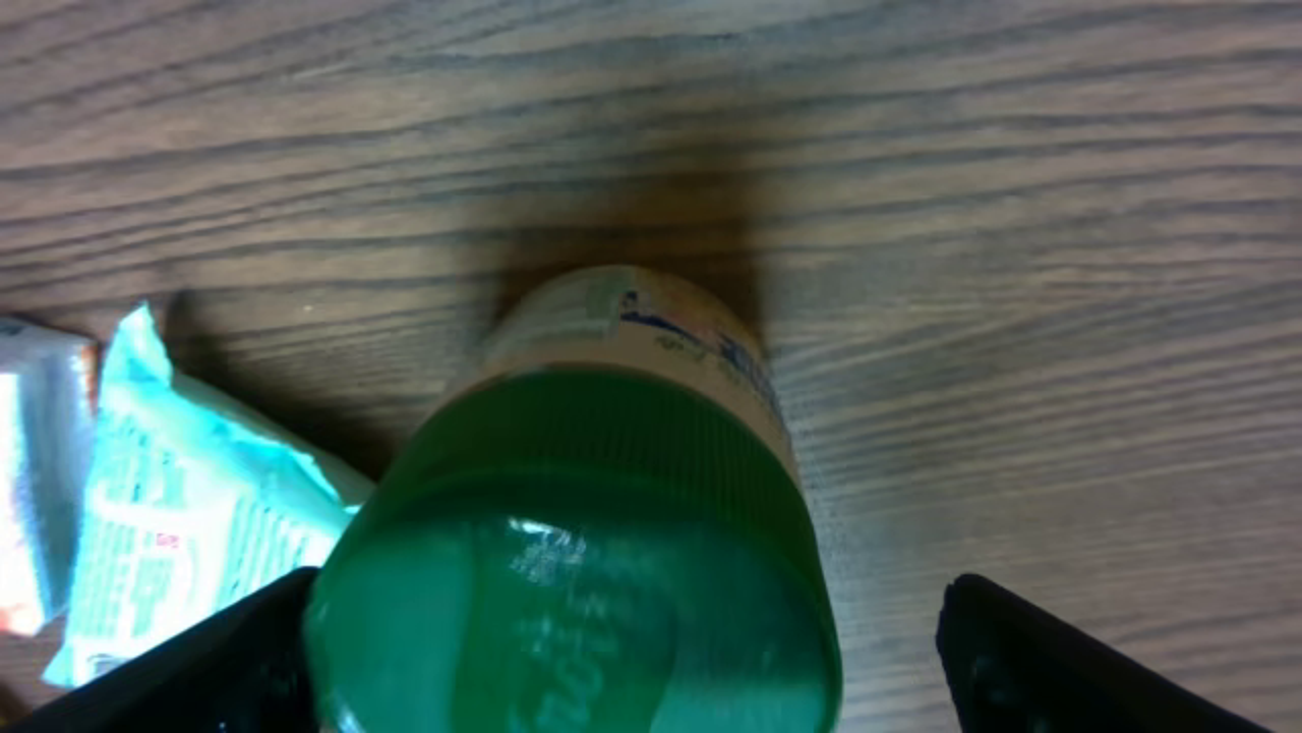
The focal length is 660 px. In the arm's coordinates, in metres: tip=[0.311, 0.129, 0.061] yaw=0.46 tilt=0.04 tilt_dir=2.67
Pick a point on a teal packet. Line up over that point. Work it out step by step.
Teal packet: pixel (214, 510)
Going straight down, the gripper lands at: (643, 606)
Offset right in the image ≈ -0.097 m
Offset up in the image ≈ -0.018 m (as if seen from straight overhead; perspective puts the point's pixel above the landing spot)
Image right, in the arm's axes = (cos(yaw), sin(yaw)) = (cos(0.46), sin(0.46)) = (0.896, 0.444)
Image up, in the arm's axes = (-sin(yaw), cos(yaw)) = (-0.444, 0.896)
Move = offset right × image right + offset up × image up = -0.097 × (0.896, 0.444) + (-0.018) × (-0.444, 0.896) = (-0.079, -0.059) m
Target = tip + move = (0.311, 0.129) + (-0.079, -0.059) = (0.232, 0.070) m
Length of the move = √((-0.079)² + (-0.059)²) = 0.099 m
Lined up already (within 0.02 m)? 0.099 ≥ 0.02, so no
